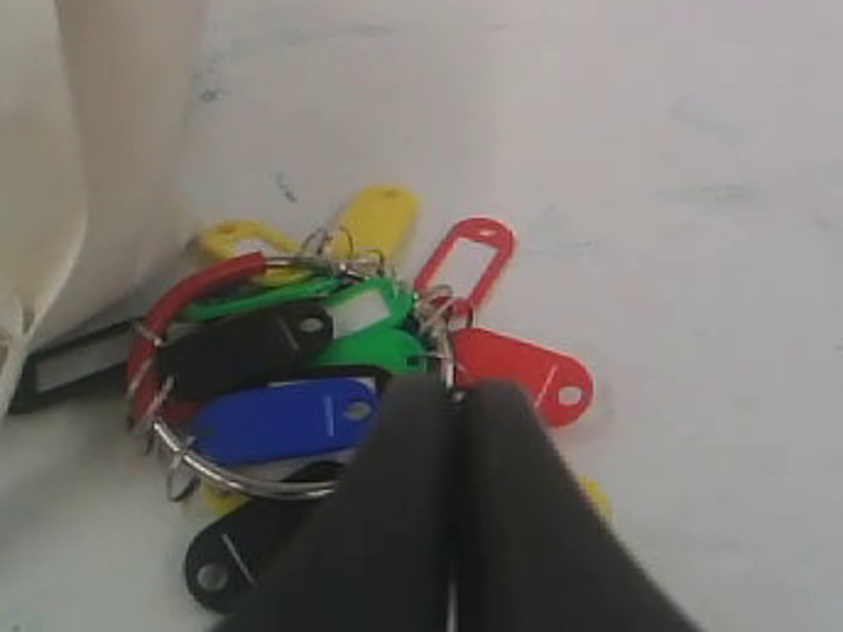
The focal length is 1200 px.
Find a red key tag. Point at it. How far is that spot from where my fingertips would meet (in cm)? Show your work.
Where the fingertips would meet: pixel (452, 469), depth ≈ 12.0 cm
Red key tag: pixel (555, 378), depth ≈ 34.5 cm
Ahead = object depth - fingertip depth = 34.5 - 12.0 = 22.5 cm
Right of the fingertips ≈ 2.8 cm
Down from the fingertips ≈ 3.4 cm
Distance = √(ahead² + right² + down²) = √(22.5² + 2.8² + 3.4²) = 22.9 cm
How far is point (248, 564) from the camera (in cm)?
29.8
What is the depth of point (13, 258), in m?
0.311
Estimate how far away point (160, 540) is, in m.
0.312
